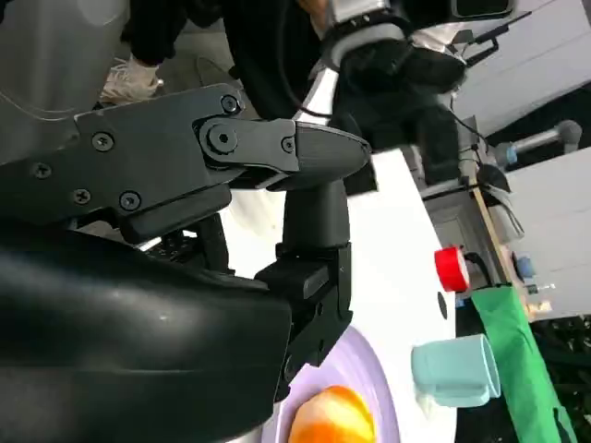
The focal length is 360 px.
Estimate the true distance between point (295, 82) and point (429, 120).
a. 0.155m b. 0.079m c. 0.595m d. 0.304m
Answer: c
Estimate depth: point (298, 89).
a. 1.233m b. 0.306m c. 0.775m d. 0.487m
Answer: c
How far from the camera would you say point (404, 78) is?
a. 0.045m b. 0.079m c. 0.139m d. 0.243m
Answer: d
